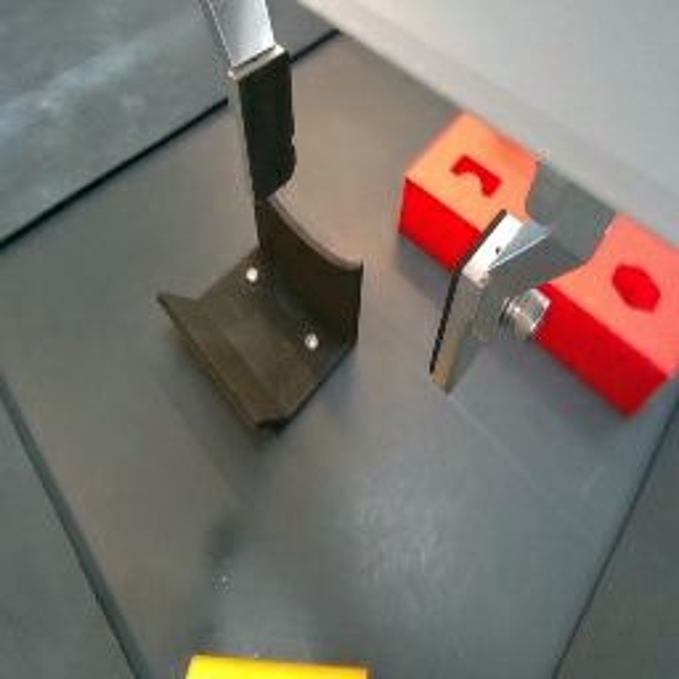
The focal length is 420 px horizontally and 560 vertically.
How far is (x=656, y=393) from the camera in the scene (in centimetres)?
32.9

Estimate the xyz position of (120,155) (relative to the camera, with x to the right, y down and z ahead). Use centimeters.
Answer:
(-22.1, -14.5, 42.9)

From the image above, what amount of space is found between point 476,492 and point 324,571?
0.115 metres

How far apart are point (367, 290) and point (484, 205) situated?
11.2cm

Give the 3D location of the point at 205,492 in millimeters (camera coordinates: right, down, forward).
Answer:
(-89, 81, 292)

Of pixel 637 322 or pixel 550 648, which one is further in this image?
pixel 637 322

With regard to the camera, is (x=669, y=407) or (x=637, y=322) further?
(x=669, y=407)

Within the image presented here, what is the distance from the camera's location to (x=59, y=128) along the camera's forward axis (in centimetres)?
40.4

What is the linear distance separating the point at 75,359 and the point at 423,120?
40.6cm

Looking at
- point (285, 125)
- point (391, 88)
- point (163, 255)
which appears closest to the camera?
point (285, 125)

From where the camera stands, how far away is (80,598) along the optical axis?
246 millimetres

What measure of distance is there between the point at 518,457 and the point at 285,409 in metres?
0.176

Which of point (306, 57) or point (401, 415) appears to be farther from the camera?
point (306, 57)

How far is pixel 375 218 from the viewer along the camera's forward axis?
16.23 inches

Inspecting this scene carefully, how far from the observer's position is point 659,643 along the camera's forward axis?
22.3 cm

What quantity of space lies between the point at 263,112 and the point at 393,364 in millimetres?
215

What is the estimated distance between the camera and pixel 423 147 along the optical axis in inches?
18.22

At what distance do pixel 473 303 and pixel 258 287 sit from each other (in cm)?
27.5

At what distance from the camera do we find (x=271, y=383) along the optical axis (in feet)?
1.057

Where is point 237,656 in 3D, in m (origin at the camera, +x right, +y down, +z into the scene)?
(-0.057, 0.144, 0.249)

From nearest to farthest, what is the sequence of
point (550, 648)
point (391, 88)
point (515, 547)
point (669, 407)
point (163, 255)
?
1. point (550, 648)
2. point (515, 547)
3. point (669, 407)
4. point (163, 255)
5. point (391, 88)

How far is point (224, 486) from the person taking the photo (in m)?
0.294

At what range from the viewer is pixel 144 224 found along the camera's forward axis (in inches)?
15.92
